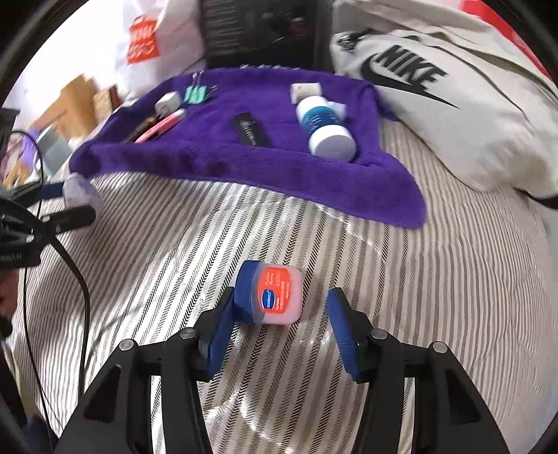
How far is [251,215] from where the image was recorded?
0.155 meters

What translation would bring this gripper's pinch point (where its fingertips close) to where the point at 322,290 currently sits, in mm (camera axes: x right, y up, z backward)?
(23, 4, 2)

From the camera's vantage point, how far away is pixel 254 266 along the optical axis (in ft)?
0.379

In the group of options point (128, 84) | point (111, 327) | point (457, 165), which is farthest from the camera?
point (128, 84)

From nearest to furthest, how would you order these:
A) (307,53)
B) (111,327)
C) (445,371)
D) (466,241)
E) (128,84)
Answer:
(445,371) → (111,327) → (466,241) → (307,53) → (128,84)

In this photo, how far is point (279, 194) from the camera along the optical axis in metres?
0.164

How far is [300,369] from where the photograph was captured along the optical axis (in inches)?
4.05

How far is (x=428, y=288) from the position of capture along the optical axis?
0.405ft

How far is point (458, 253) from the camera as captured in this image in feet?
0.444

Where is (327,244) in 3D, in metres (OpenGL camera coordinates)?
(0.030, -0.005, -0.142)

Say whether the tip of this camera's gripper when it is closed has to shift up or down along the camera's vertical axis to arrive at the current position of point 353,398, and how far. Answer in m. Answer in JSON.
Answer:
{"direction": "down", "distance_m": 0.055}

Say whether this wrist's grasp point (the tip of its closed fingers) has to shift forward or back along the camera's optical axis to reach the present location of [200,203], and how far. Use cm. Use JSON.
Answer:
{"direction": "forward", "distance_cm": 3.2}

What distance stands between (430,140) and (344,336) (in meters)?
0.236

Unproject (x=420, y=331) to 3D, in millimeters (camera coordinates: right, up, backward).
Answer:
(89, -61, -109)

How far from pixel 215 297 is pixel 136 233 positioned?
0.094 m

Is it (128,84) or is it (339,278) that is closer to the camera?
(339,278)

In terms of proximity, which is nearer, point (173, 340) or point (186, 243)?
point (173, 340)

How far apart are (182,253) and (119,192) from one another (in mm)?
122

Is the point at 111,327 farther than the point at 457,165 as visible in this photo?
No

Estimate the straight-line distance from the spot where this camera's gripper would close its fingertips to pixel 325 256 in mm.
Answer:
37

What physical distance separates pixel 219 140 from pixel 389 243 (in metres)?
0.183

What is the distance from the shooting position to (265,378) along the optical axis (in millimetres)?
100

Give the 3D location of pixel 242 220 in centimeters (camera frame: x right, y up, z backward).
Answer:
(-3.0, 1.2, -15.2)

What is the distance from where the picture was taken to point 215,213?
15.5 cm

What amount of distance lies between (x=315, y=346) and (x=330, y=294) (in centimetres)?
3.1

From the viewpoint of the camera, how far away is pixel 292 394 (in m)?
0.095
